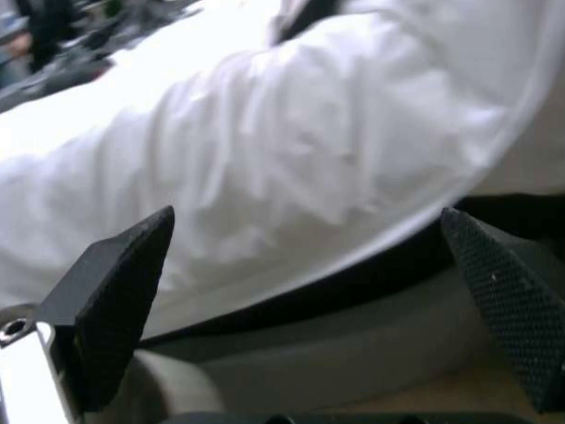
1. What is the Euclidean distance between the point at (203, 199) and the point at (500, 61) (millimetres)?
In the real scene, the point at (203, 199) and the point at (500, 61) are separated by 354 mm, point to point.
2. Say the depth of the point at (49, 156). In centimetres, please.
The distance from the camera to the point at (49, 156) is 38.2 cm.
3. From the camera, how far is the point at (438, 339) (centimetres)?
From where the picture was taken, the point at (438, 339) is about 54.5 cm away.
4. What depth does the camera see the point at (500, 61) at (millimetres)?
The range from the camera to the point at (500, 61) is 313 mm.
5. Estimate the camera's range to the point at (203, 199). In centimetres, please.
The distance from the camera to the point at (203, 199) is 39.1 cm.
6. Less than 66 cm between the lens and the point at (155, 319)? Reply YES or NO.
YES
